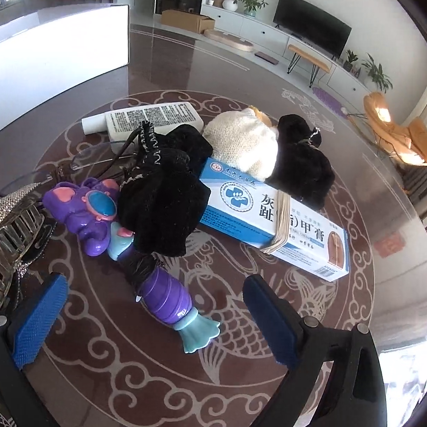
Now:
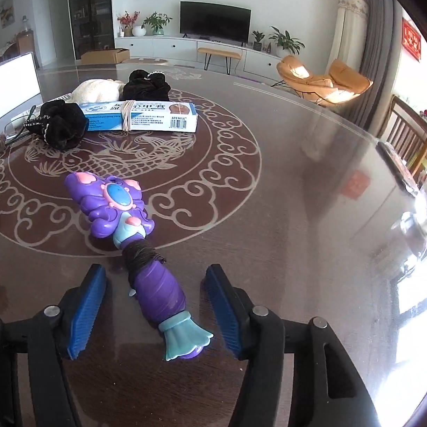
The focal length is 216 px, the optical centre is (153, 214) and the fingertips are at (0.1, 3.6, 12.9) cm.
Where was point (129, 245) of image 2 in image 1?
out of view
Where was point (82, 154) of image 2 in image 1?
[216, 289]
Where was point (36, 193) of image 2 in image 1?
[140, 353]
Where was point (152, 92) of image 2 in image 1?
[318, 186]
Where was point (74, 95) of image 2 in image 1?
[215, 139]
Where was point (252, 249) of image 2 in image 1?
out of view
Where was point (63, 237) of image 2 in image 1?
[179, 426]
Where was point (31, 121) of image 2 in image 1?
[134, 167]
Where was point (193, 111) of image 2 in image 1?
[347, 261]
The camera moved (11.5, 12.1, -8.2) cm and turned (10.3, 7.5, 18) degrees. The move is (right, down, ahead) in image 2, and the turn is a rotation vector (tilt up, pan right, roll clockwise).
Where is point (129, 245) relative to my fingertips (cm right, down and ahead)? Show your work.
In image 1: out of view, so can't triangulate
Depth by eye ≈ 11.5 cm
Right of the camera = (x − centre x) × depth ÷ focal length = (129 − 153) × 11.5 ÷ 216 = -1.3 cm
Down from the camera = (y − centre y) × depth ÷ focal length = (245 − 214) × 11.5 ÷ 216 = 1.7 cm
From the fingertips = (right, down, depth) − fingertips = (-1.3, 1.7, 11.5) − (0.1, 3.6, 12.9) = (-1.4, -1.9, -1.4) cm
Is that point where the fingertips would close? no
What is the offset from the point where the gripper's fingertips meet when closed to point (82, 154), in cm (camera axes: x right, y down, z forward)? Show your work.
In image 1: (216, 289)
Lens distortion: small
Corrected for the turn = (216, 289) rotated by (-10.3, -7.5, -18) degrees = (217, 311)
Disparity in y = 311 − 154 = 157 px
Pixels from centre = 311 − 214 = 97 px
Depth = (focal length × move down − pixels from centre × move ahead) ÷ disparity = (216 × 12.1 − 97 × (-8.2)) ÷ 157 = (2613.6 − (-795.4)) ÷ 157 = 3409 ÷ 157 = 21.7 cm
Right of the camera ≈ -7.6 cm
Down from the camera ≈ -6.4 cm
From the fingertips = (right, down, depth) − fingertips = (-7.6, -6.4, 21.7) − (0.1, 3.6, 12.9) = (-7.7, -10.0, 8.8) cm
Is that point where the fingertips would close? no
